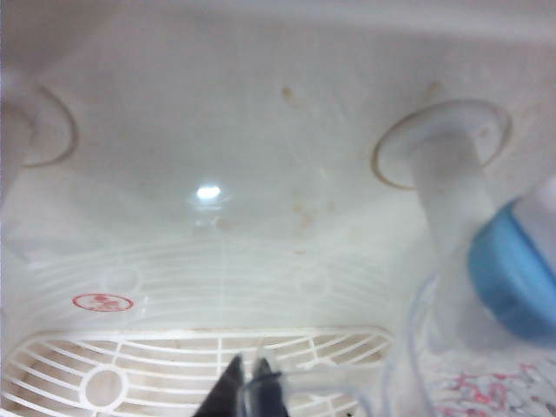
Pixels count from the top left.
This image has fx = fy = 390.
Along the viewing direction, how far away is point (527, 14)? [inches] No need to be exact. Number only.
3

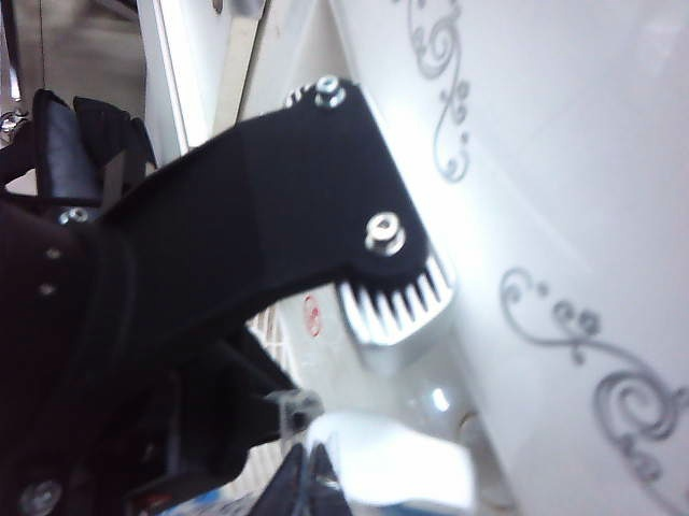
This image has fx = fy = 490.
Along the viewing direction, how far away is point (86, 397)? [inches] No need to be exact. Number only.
4

